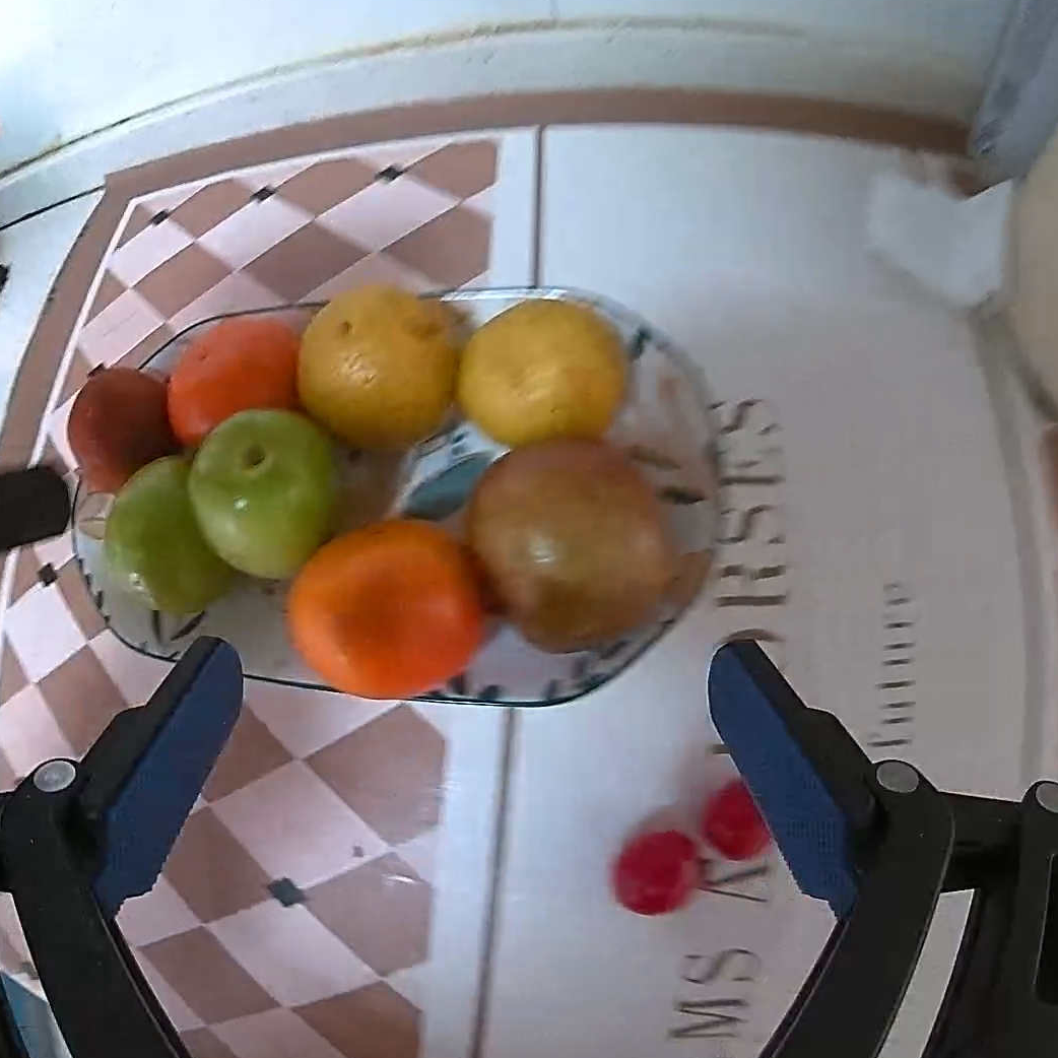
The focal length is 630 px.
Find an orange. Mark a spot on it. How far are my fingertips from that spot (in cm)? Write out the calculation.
Where the fingertips would meet: at (478, 644), depth ≈ 12.9 cm
Orange: at (384, 613), depth ≈ 17.2 cm
Ahead = object depth - fingertip depth = 17.2 - 12.9 = 4.3 cm
Right of the fingertips ≈ -2.6 cm
Down from the fingertips ≈ 0.4 cm
Total distance = √(ahead² + right² + down²) = √(4.3² + (-2.6)² + 0.4²) = 5.0 cm
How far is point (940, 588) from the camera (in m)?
0.196
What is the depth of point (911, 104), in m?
0.271
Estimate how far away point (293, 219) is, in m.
0.325
